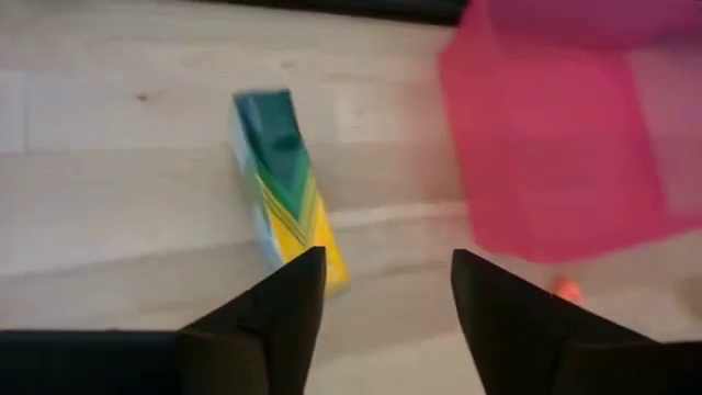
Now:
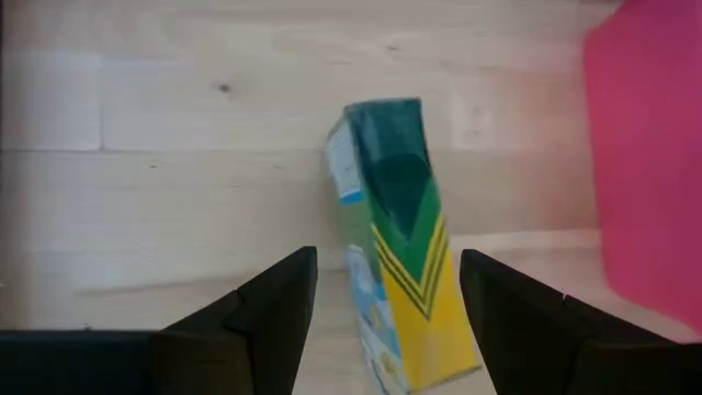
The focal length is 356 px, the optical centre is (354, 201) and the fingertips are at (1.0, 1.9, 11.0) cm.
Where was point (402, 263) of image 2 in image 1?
[284, 208]
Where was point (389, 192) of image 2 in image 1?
[271, 157]
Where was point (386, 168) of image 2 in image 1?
[268, 139]
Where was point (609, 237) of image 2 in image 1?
[472, 205]
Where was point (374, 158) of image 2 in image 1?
[258, 132]
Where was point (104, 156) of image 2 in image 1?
[30, 156]
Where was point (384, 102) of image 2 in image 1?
[265, 93]
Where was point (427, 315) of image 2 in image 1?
[304, 245]
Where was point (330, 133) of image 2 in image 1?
[229, 123]
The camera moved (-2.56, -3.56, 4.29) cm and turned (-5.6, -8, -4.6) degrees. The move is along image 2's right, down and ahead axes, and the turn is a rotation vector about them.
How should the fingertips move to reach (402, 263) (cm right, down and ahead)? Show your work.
Same point in image 1: (284, 208)
Lens distortion: small
Without the rotation = (284, 208) rotated by (5.6, 8, 4.6) degrees = (335, 170)
Shift in y = 170 - 263 = -93 px
Pixels from centre = 170 - 201 = -31 px
Depth = (focal length * move down - pixels from centre * move ahead) / shift = (356 * (-3.56) - (-31) * 4.29) / (-93) = (-1267.36 - (-132.99)) / (-93) = -1134.37 / (-93) = 12.2 cm
Right of the camera = (x - centre x) * depth / focal length = (402 - 354) * 12.2 / 356 = 1.6 cm
Down from the camera = (y - centre y) * depth / focal length = (263 - 201) * 12.2 / 356 = 2.1 cm
Offset = (right, down, depth) - fingertips = (1.6, 2.1, 12.2) - (1.0, 1.9, 11.0) = (0.6, 0.2, 1.2) cm
Between the fingers? maybe
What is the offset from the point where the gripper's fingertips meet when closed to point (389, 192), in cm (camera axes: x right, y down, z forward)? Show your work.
Same point in image 1: (271, 157)
Lens distortion: small
Without the rotation = (271, 157) rotated by (5.6, 8, 4.6) degrees = (326, 118)
Shift in y = 118 - 192 = -74 px
Pixels from centre = 118 - 201 = -83 px
Depth = (focal length * move down - pixels from centre * move ahead) / shift = (356 * (-3.56) - (-83) * 4.29) / (-74) = (-1267.36 - (-356.07)) / (-74) = -911.29 / (-74) = 12.3 cm
Right of the camera = (x - centre x) * depth / focal length = (389 - 354) * 12.3 / 356 = 1.2 cm
Down from the camera = (y - centre y) * depth / focal length = (192 - 201) * 12.3 / 356 = -0.3 cm
Offset = (right, down, depth) - fingertips = (1.2, -0.3, 12.3) - (1.0, 1.9, 11.0) = (0.2, -2.2, 1.3) cm
Between the fingers? no
